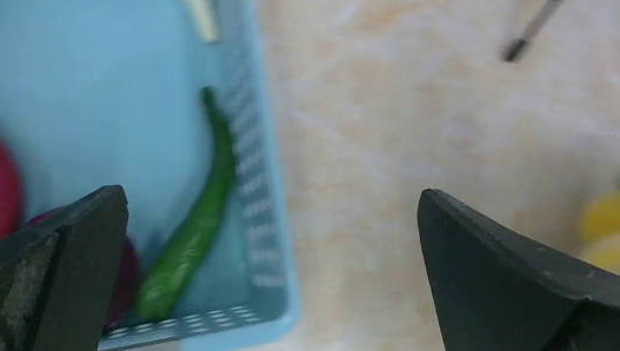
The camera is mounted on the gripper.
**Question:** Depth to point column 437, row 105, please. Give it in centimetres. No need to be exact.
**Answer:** 43 cm

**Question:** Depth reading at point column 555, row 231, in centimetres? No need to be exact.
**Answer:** 45 cm

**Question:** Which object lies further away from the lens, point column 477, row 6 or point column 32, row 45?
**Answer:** Point column 477, row 6

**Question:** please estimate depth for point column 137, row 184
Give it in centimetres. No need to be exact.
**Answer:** 34 cm

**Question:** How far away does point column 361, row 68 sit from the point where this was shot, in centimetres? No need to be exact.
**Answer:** 42 cm

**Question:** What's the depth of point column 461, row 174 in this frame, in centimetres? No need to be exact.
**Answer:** 43 cm

